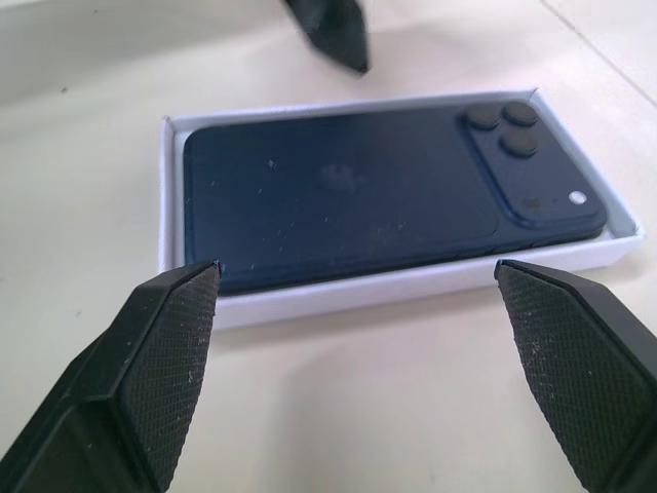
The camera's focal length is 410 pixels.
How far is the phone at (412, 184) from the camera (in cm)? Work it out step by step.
Real span ≈ 16.8 cm
Edges: (184, 216), (574, 163)
Span in pixels = √((574 - 184)² + (216 - 163)²) = 394 px
Distance from the camera = focal length · real span / span in pixels = 410 · 16.8 / 394 = 17.5 cm
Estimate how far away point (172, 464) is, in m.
0.069
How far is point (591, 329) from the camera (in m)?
0.066
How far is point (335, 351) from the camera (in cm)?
14.4
